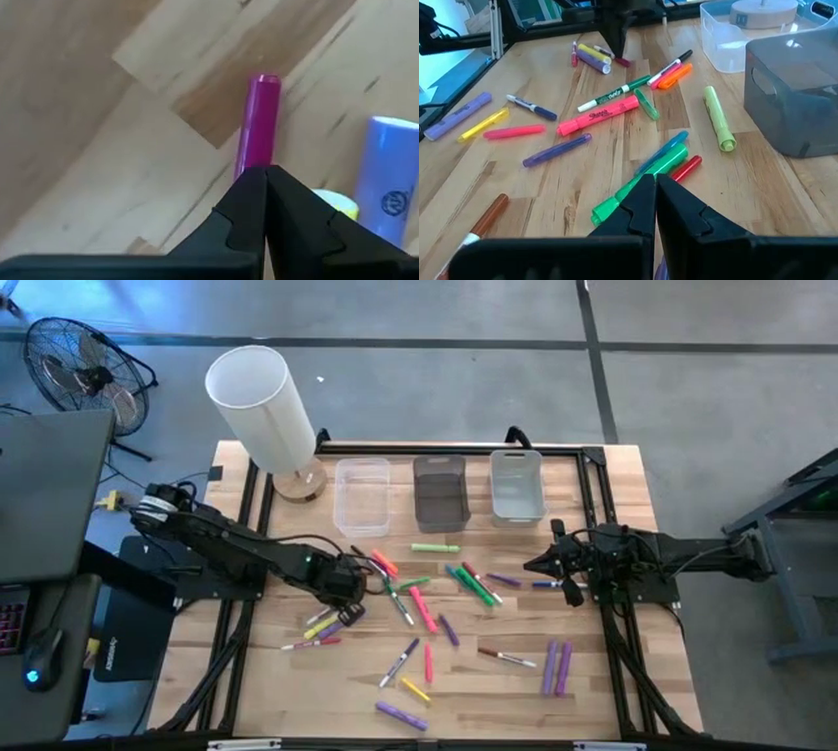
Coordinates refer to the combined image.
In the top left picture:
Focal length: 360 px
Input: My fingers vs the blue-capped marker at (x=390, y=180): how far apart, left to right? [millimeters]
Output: The left-right offset of the blue-capped marker at (x=390, y=180) with respect to the end effector is 39 millimeters right.
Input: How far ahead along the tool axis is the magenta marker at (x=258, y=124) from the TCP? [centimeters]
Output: The remaining forward travel before the fingers are even with the magenta marker at (x=258, y=124) is 0.8 centimeters.
